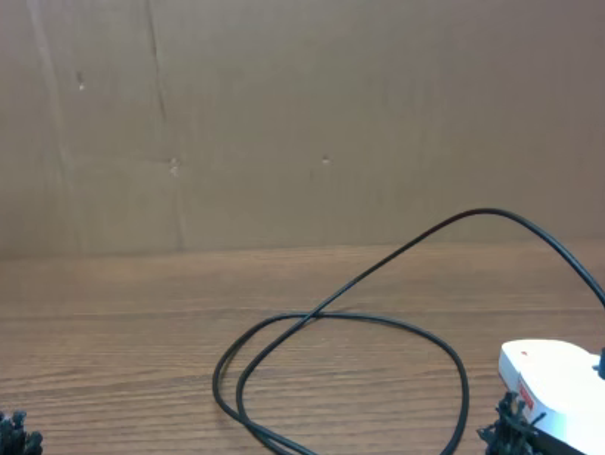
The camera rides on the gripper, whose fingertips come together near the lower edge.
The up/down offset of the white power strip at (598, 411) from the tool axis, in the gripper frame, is 12 centimeters down.
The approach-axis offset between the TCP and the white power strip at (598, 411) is 14 centimeters.
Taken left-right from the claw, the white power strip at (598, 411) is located 19 centimeters to the right.
